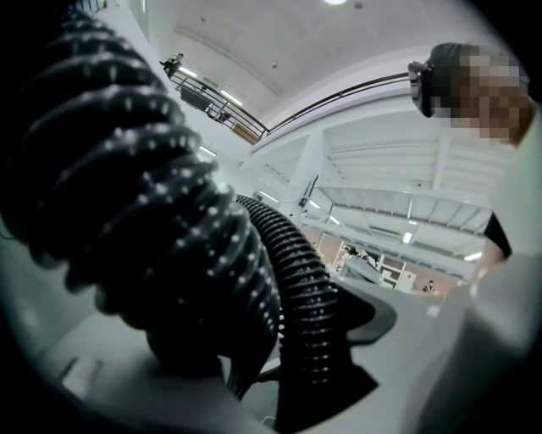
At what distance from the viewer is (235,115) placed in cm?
335.0

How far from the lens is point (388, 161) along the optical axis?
1595mm

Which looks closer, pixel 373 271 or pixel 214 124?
pixel 373 271

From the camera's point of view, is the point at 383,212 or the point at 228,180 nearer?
the point at 383,212

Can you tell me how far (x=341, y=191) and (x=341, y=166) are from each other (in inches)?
64.17

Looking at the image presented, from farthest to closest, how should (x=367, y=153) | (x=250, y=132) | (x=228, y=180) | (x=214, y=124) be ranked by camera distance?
1. (x=228, y=180)
2. (x=250, y=132)
3. (x=214, y=124)
4. (x=367, y=153)

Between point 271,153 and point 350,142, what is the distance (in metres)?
1.657

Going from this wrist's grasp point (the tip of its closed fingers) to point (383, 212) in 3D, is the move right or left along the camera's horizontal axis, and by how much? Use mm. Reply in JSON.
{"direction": "right", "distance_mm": 1258}

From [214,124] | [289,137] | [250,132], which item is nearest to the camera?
[289,137]

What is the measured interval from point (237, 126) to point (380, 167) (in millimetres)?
3801

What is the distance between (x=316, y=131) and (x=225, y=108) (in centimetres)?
337.2

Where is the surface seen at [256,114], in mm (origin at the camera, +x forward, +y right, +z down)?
(5739, -1011, -5497)

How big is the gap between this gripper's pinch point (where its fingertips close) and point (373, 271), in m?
1.290

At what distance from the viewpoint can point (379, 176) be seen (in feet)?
6.869

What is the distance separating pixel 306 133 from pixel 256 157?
1.817 metres

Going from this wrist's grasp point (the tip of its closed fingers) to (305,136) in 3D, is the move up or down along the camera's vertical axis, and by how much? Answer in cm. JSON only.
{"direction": "up", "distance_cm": 128.8}

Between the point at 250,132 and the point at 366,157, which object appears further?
the point at 250,132

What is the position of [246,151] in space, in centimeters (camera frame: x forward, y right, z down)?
(358.0, -87.9, -197.9)

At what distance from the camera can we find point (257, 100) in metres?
4.853

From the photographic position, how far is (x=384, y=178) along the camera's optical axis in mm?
2062

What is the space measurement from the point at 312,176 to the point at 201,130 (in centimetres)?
348.1

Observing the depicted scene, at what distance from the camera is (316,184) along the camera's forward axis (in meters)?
1.452

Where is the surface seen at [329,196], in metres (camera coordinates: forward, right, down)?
(1.542, 0.696, -0.258)

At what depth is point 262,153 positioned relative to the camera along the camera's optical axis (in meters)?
2.947

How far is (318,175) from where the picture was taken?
147.4 centimetres

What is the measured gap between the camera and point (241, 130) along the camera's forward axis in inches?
134.19

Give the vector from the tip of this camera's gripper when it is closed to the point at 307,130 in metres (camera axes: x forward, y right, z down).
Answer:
(1.616, 0.497, -1.374)
